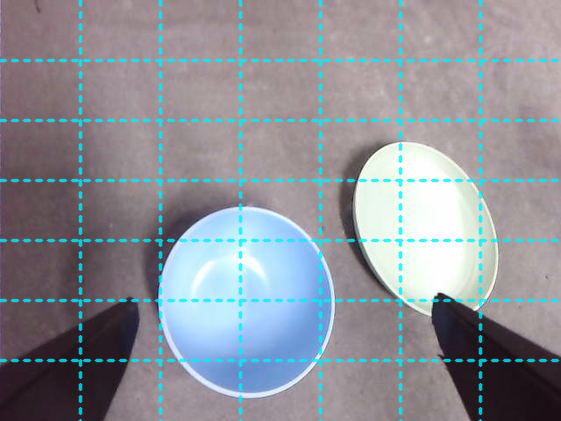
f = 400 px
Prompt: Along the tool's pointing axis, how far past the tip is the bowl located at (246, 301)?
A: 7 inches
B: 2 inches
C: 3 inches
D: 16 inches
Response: A

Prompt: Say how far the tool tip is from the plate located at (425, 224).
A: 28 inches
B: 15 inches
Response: B

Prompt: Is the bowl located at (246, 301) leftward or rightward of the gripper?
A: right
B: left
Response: B

